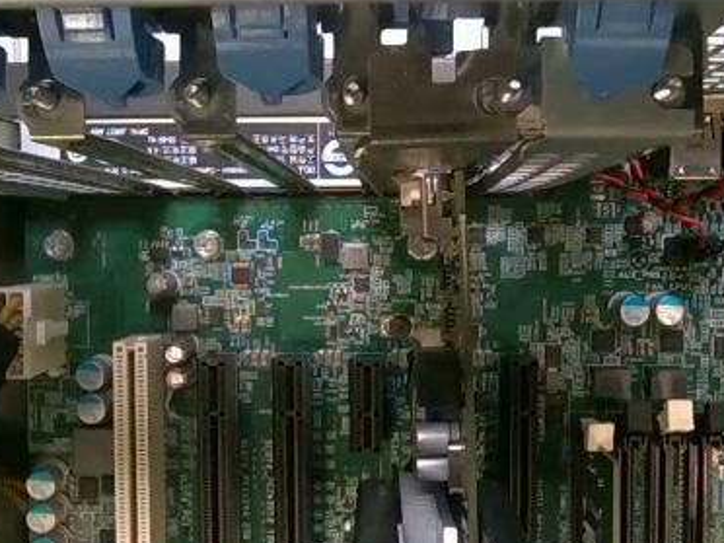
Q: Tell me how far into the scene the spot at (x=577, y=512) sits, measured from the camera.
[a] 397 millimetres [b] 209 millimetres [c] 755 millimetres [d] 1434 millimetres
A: b
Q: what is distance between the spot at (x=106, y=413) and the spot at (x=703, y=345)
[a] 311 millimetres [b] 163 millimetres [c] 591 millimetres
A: b
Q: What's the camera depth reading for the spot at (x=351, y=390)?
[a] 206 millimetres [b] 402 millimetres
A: a
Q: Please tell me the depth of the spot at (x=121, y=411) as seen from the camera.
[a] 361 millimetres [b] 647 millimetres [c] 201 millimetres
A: c
